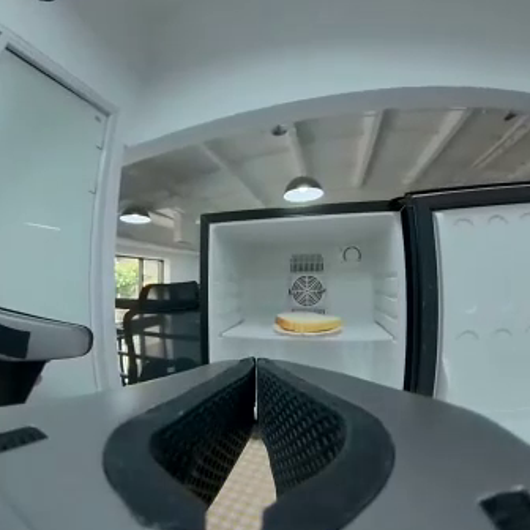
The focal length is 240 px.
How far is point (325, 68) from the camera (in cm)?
130.9
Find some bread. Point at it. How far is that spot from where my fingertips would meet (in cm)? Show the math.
Where the fingertips would meet: at (244, 356), depth ≈ 10.7 cm
Bread: at (292, 322), depth ≈ 48.1 cm
Forward = object depth − fingertip depth = 48.1 − 10.7 = 37.4 cm
Right of the fingertips ≈ 7.7 cm
Down from the fingertips ≈ 11.0 cm
Straight-line distance = √(forward² + right² + down²) = √(37.4² + 7.7² + 11.0²) = 39.7 cm
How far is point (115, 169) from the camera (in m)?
1.541
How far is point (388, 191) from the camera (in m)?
4.556
